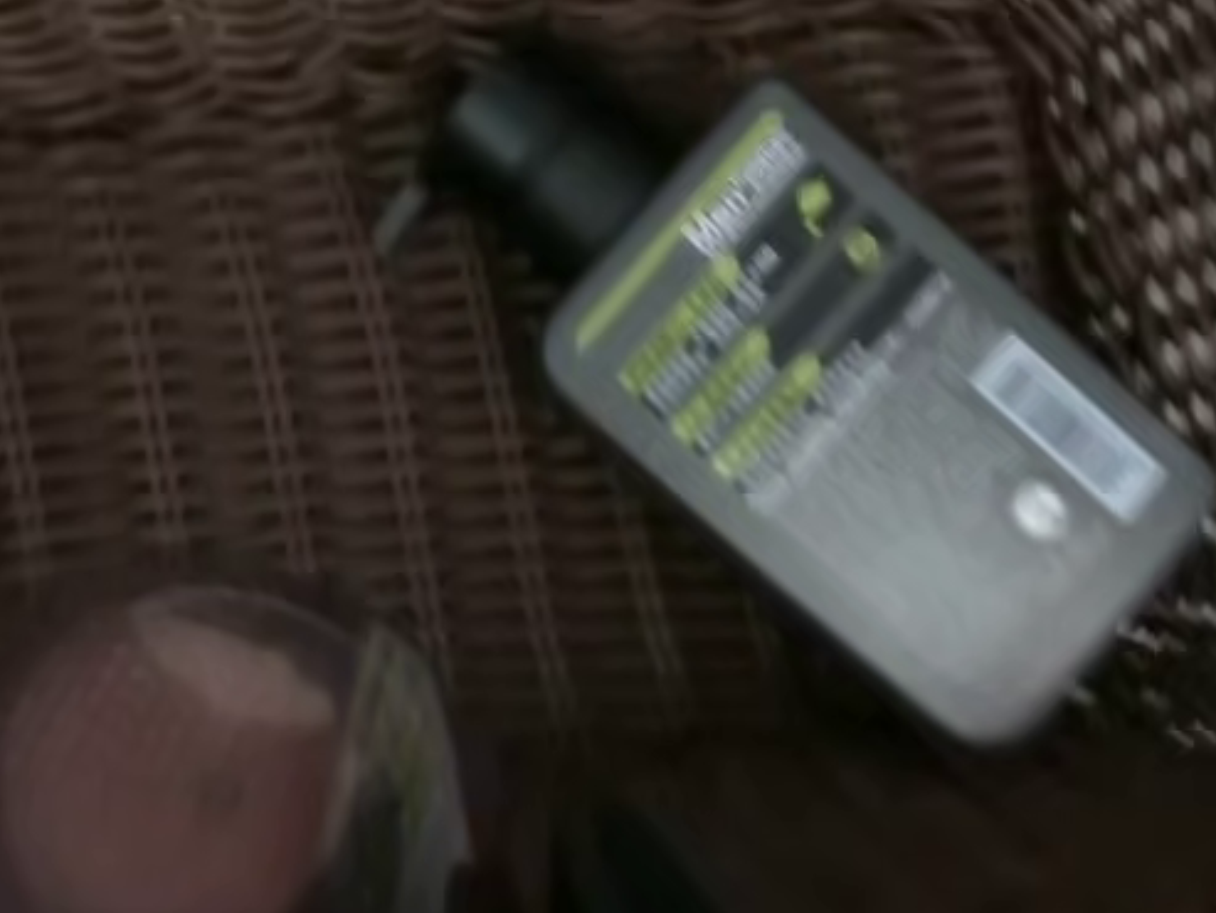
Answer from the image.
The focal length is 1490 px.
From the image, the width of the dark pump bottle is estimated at 0.060 m.
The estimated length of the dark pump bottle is 0.133 m.
